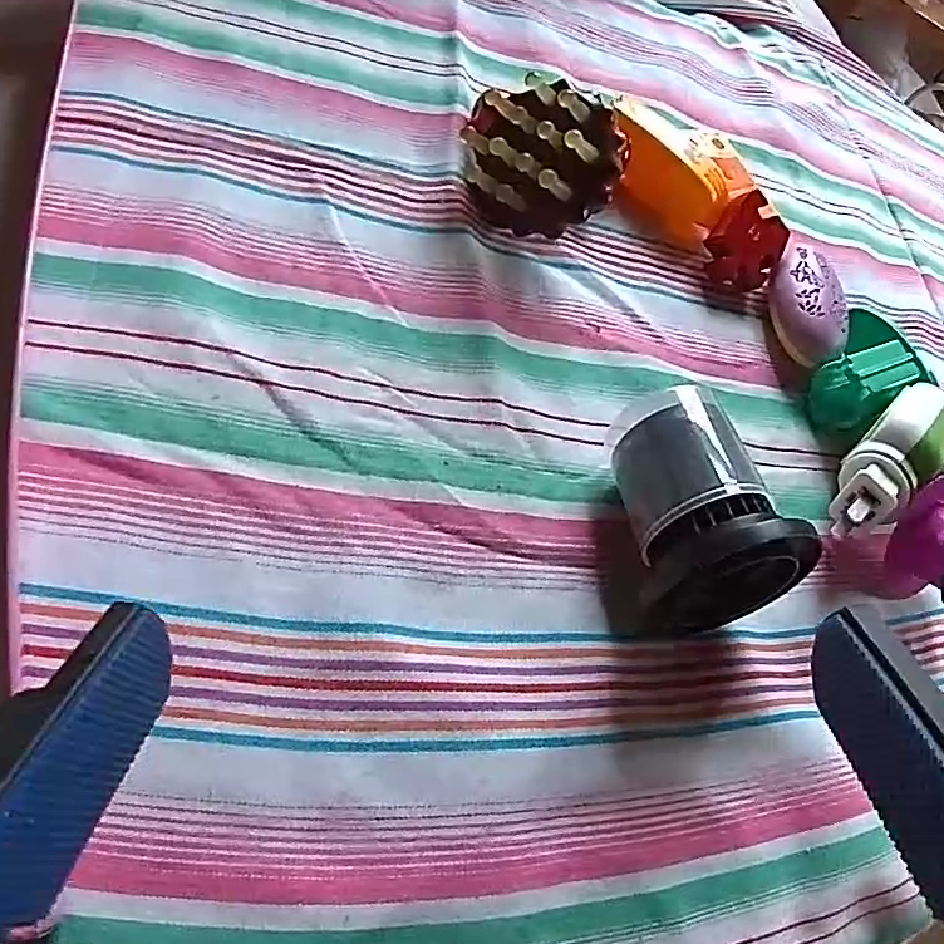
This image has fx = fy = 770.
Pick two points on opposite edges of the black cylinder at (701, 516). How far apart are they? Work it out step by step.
Real span ≈ 7.5 cm
Edges: (644, 402), (750, 613)
Apparent span = √((750 − 644)² + (613 − 402)²) = 236 px
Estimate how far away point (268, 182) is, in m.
0.26
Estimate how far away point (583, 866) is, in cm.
17.7
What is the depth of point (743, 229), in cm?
33.7
